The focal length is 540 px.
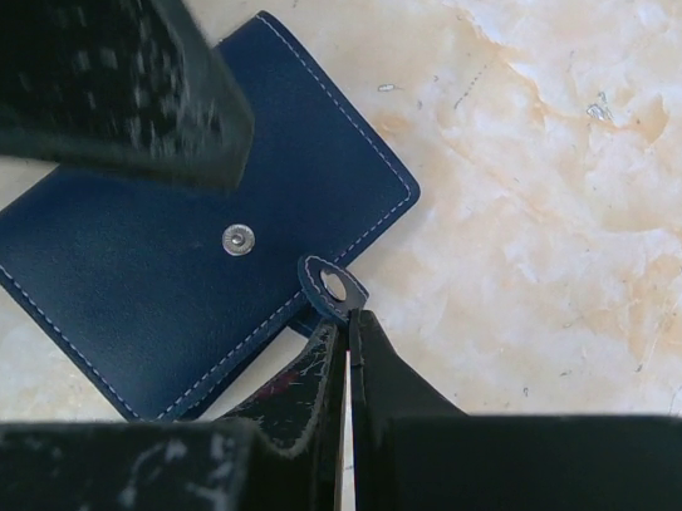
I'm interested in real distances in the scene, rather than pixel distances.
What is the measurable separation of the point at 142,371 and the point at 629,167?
7.48 inches

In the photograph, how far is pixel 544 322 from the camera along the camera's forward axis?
0.645ft

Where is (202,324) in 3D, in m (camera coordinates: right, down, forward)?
(-0.038, 0.019, 0.151)

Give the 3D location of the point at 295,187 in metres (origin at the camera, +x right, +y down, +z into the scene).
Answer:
(-0.013, -0.020, 0.158)

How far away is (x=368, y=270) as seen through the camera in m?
0.182

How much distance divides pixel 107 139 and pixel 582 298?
0.581ft

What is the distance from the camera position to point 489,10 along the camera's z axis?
19.7 centimetres

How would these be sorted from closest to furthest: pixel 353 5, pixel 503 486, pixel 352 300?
pixel 503 486
pixel 352 300
pixel 353 5

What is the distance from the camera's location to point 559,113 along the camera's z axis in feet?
0.664

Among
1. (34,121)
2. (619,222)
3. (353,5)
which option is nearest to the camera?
(34,121)

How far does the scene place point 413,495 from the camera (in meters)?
0.032

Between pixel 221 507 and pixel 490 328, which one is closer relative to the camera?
pixel 221 507

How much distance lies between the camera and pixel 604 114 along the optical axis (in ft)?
0.679

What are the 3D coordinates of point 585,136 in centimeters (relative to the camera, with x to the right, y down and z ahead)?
(9.5, -4.6, 20.5)

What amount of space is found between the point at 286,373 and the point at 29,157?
0.054 metres

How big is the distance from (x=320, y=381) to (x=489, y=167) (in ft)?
0.416

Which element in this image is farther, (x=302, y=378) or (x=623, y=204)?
(x=623, y=204)

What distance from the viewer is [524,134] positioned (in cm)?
19.8

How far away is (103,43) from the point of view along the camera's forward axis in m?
0.074

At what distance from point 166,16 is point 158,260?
3.33 inches

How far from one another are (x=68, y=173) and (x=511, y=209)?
14.4cm

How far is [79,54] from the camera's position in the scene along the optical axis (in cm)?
7.3

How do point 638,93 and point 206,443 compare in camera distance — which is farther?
point 638,93
